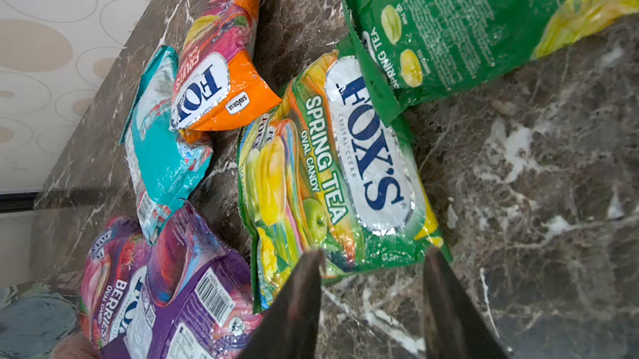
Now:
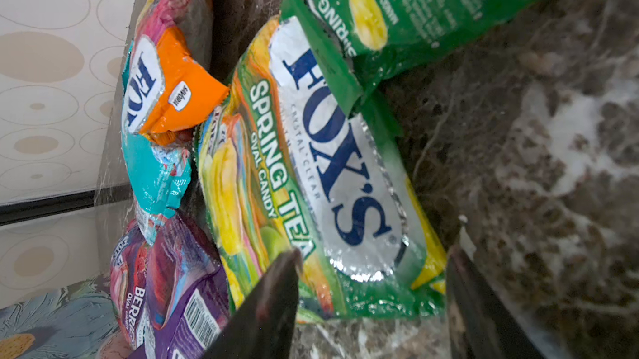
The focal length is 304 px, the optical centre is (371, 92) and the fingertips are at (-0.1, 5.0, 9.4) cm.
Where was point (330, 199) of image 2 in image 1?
[363, 177]
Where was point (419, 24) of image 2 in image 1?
[442, 76]
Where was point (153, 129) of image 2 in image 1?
[199, 127]
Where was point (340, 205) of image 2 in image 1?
[370, 181]
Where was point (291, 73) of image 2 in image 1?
[340, 93]
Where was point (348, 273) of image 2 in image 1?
[371, 229]
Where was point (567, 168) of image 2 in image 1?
[513, 167]
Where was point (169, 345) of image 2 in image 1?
[174, 319]
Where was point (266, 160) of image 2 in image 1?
[315, 150]
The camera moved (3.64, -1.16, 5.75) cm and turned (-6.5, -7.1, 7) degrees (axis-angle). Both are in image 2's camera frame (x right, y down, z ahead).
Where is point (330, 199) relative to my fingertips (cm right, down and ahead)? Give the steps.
In image 1: (363, 177)
Lens distortion: small
Corrected for the turn = (363, 177) rotated by (6.5, 7.1, -7) degrees = (409, 139)
Parallax in x = 409 - 330 = 79 px
Pixels from centre = 409 - 371 = 38 px
Depth = (focal length * move right - pixels from centre * move ahead) / parallax = (304 * 3.64 - 38 * 5.75) / 79 = (1106.56 - 218.5) / 79 = 888.06 / 79 = 11.2 cm
Right of the camera ≈ -1.5 cm
Down from the camera ≈ 3.7 cm
Offset = (right, down, depth) - fingertips = (-1.5, 3.7, 11.2) - (-0.1, 5.0, 9.4) = (-1.4, -1.3, 1.8) cm
Between the fingers? no
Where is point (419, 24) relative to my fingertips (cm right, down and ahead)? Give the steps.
In image 1: (442, 76)
Lens distortion: small
Corrected for the turn = (442, 76) rotated by (6.5, 7.1, -7) degrees = (480, 28)
Parallax in x = 480 - 419 = 61 px
Pixels from centre = 480 - 371 = 109 px
Depth = (focal length * move right - pixels from centre * move ahead) / parallax = (304 * 3.64 - 109 * 5.75) / 61 = (1106.56 - 626.75) / 61 = 479.81 / 61 = 7.9 cm
Right of the camera = (x - centre x) * depth / focal length = (419 - 371) * 7.9 / 304 = 1.2 cm
Down from the camera = (y - centre y) * depth / focal length = (24 - 92) * 7.9 / 304 = -1.8 cm
Offset = (right, down, depth) - fingertips = (1.2, -1.8, 7.9) - (-0.1, 5.0, 9.4) = (1.3, -6.8, -1.5) cm
Between the fingers? no
